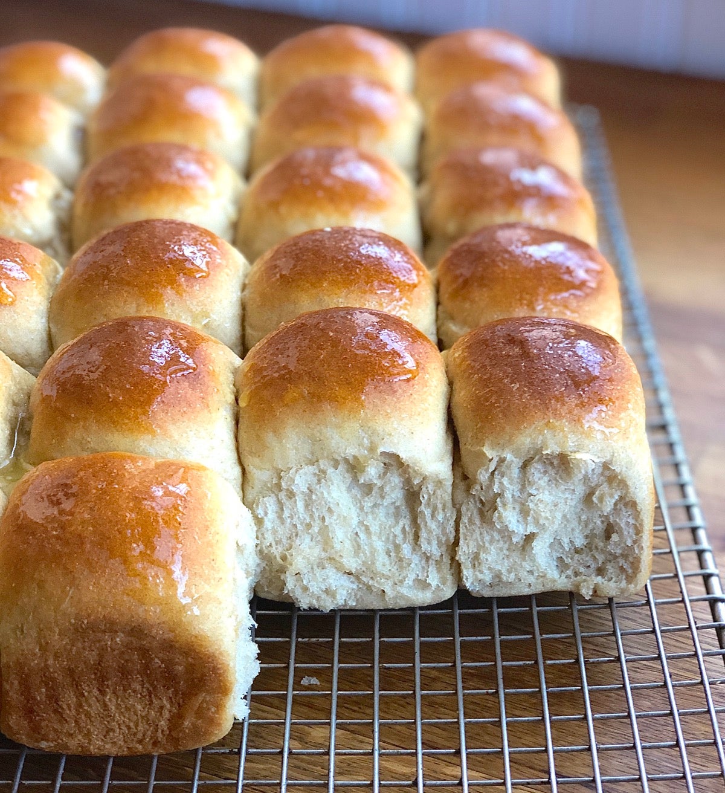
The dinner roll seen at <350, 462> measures 4.9 centimetres across.
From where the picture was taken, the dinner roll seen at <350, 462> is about 32.9 centimetres away.
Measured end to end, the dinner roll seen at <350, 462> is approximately 7.2 centimetres.
